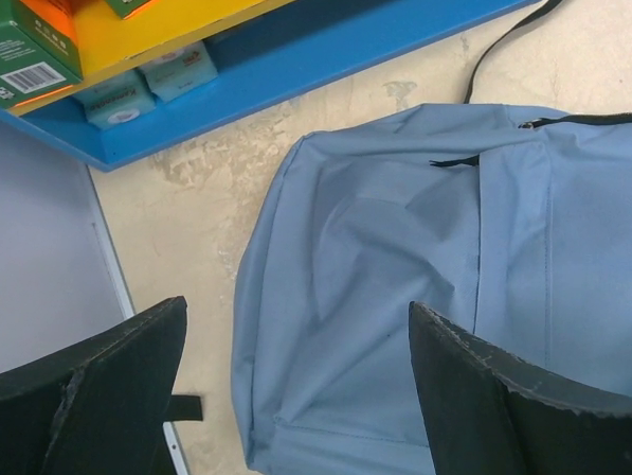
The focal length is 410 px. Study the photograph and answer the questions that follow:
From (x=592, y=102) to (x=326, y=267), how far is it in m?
0.316

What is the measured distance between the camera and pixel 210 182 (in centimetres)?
44.9

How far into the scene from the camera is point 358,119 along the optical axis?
1.429ft

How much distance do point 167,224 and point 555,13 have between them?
46.3 cm

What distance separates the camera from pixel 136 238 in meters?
0.451

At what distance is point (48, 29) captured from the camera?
29.6 centimetres

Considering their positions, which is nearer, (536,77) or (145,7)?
(145,7)

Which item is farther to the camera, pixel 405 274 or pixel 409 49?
pixel 409 49

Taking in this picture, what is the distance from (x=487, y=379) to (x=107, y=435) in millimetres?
84

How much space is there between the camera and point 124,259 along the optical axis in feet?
1.472

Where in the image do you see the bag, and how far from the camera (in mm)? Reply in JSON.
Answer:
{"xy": [396, 303], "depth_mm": 270}

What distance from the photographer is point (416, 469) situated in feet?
0.874

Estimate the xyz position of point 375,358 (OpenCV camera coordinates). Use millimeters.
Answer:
(40, 82, 278)

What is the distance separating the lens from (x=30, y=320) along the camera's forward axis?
1.140ft

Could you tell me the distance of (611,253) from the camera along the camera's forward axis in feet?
0.855

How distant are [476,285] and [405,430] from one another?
10.7 centimetres

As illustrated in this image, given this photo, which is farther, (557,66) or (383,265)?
(557,66)

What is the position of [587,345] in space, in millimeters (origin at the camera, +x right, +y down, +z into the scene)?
(161, 64, 241)
